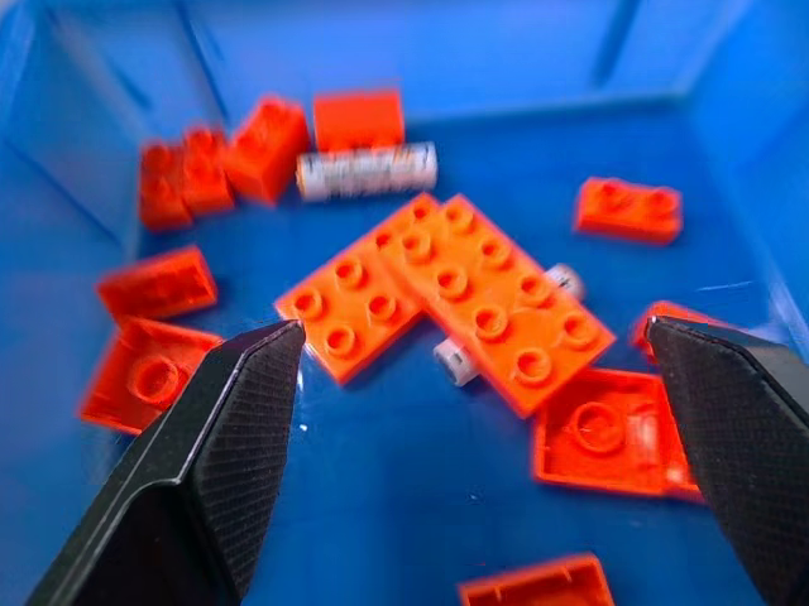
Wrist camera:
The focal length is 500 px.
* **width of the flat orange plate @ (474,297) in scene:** 3.4 cm
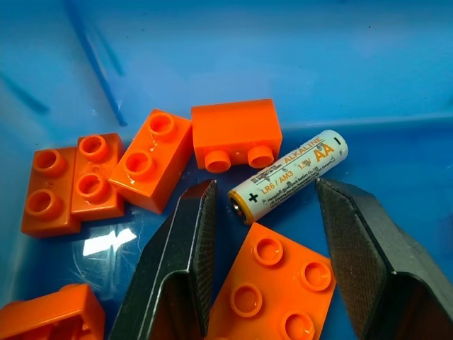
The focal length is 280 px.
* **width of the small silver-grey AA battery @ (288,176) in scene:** 1.3 cm
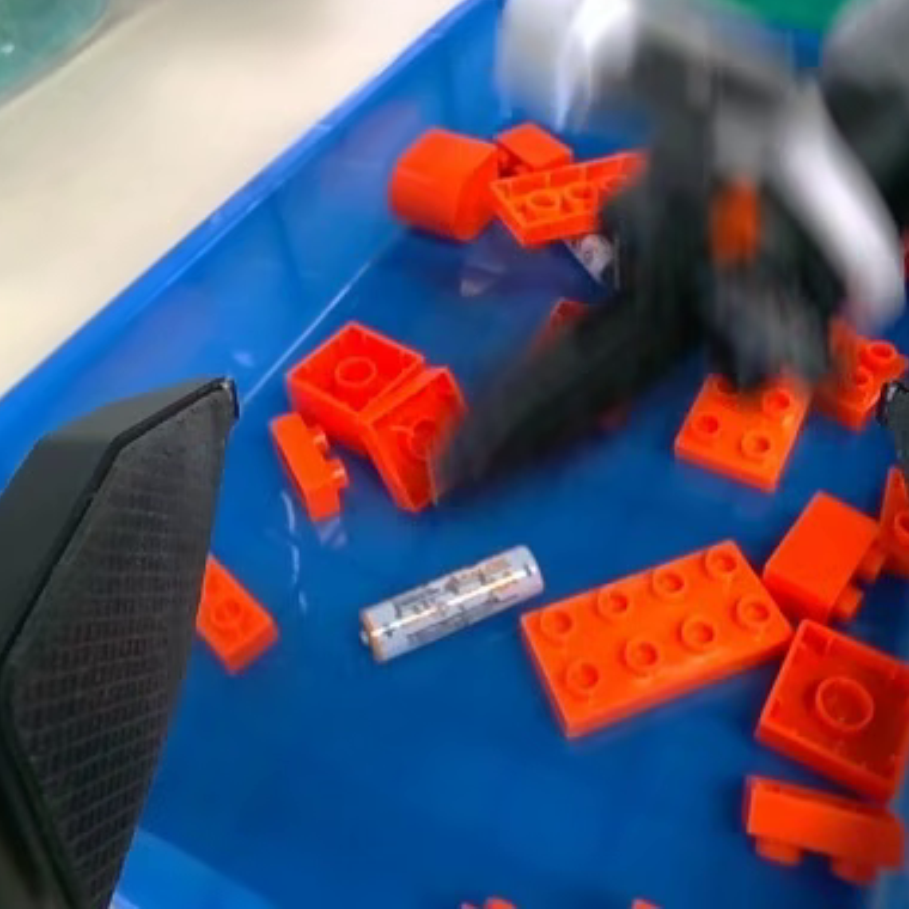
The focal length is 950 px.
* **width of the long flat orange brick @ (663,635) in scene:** 3.0 cm
